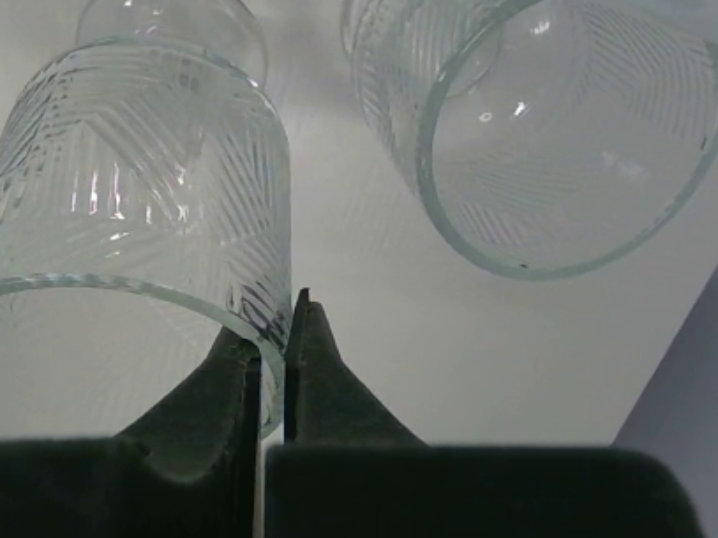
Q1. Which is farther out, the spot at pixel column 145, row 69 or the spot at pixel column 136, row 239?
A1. spot at pixel column 145, row 69

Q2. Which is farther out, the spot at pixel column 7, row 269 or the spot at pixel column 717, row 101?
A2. spot at pixel column 717, row 101

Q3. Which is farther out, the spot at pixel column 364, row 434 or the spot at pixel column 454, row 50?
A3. spot at pixel column 454, row 50

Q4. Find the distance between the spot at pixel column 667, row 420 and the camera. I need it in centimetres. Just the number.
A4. 36.0

